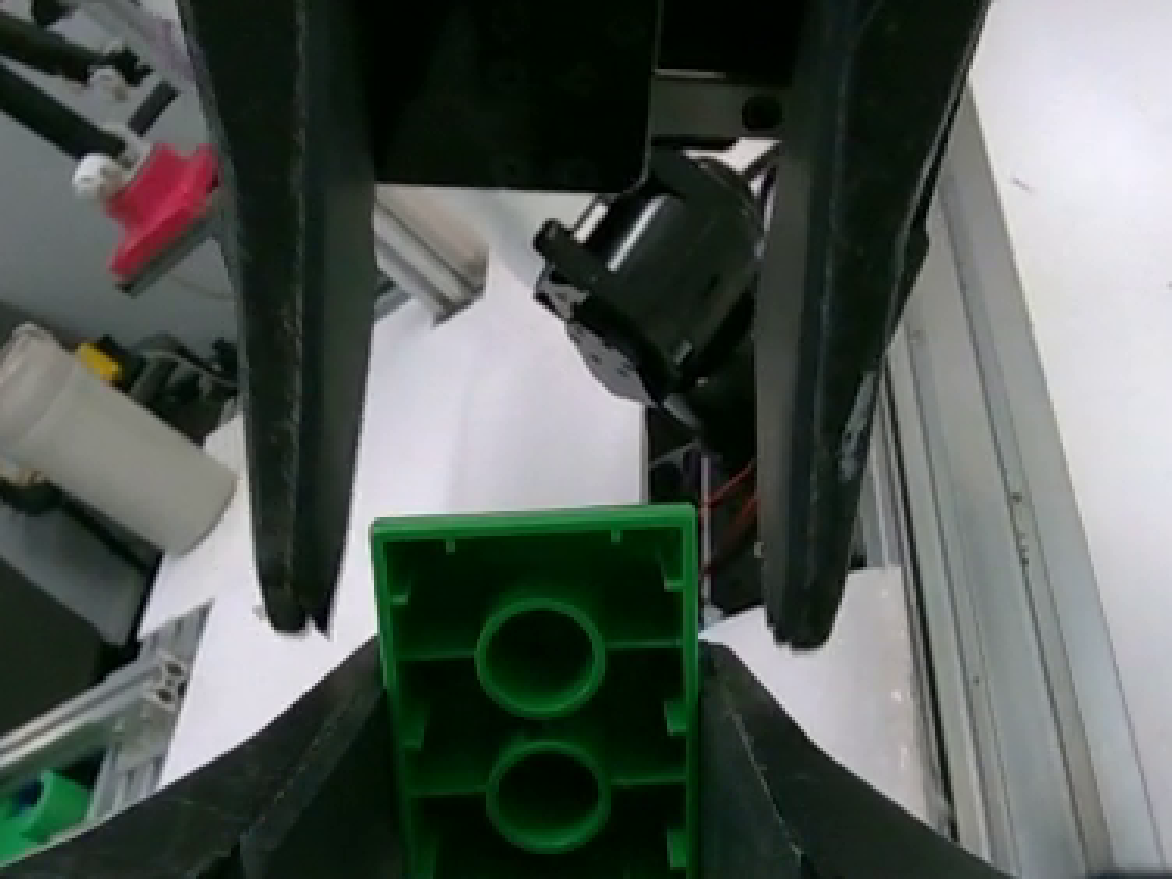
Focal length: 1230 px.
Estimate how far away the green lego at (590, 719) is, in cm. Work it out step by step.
Real span ≈ 3.1 cm
Edges: (394, 729), (696, 714)
Apparent span = √((696 - 394)² + (729 - 714)²) = 302 px
Depth = focal length × real span / apparent span = 1230 × 3.1 / 302 = 12.6 cm
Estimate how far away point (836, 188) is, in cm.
12.0
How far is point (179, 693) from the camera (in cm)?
80.5
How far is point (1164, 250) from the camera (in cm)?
47.7
